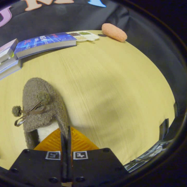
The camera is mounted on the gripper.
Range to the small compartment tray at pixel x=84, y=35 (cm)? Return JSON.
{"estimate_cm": 40.6}
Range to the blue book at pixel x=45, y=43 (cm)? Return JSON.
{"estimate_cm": 25.7}
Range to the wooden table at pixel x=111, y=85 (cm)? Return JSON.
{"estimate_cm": 26.4}
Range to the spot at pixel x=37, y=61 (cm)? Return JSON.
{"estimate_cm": 27.1}
